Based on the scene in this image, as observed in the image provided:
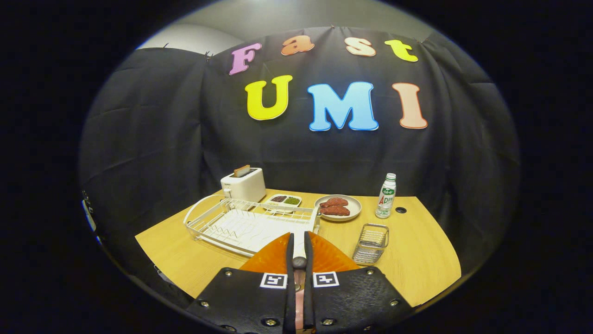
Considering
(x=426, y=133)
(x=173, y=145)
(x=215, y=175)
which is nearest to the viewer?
(x=426, y=133)

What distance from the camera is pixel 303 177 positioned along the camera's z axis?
841 millimetres

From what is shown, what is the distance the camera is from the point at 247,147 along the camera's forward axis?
2.919ft

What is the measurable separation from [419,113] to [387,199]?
55.6 centimetres

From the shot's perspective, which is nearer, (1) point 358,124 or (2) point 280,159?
(1) point 358,124

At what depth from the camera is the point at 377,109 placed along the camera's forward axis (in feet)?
2.043

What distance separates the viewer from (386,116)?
0.618 meters

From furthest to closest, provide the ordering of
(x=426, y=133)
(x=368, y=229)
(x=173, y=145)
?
1. (x=173, y=145)
2. (x=426, y=133)
3. (x=368, y=229)

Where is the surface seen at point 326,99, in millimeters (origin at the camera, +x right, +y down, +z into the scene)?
(135, -435, 691)

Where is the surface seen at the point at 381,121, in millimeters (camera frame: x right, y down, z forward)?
(396, -290, 636)

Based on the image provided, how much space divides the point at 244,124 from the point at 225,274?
3.115 ft

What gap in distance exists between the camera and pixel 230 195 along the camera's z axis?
0.591 meters

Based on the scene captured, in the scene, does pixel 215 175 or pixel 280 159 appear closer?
pixel 280 159

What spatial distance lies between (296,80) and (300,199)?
74.0cm

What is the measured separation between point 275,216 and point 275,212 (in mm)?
38

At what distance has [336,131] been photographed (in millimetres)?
723

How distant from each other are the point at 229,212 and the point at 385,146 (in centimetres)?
81.1

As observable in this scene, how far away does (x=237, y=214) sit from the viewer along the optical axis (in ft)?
1.894

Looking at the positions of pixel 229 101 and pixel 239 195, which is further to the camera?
pixel 229 101

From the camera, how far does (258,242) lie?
1.375 ft

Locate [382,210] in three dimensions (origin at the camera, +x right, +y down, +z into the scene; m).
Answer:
(0.314, 0.166, 0.508)

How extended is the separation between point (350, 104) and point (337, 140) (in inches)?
9.05

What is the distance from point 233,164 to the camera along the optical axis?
37.35 inches
